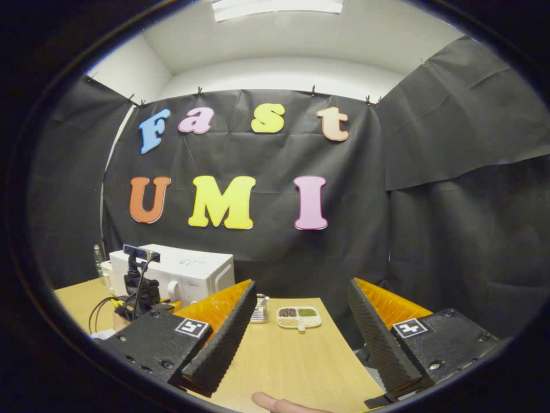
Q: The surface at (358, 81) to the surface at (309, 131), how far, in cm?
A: 79.1 cm.
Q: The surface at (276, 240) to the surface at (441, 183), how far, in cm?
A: 79.9 cm.
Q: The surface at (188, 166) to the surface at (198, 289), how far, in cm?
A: 79.2 cm.
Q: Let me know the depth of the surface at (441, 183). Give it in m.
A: 0.486 m.
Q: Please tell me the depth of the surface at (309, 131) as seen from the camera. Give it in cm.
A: 96.3 cm.
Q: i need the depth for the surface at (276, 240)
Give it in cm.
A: 88.6 cm.
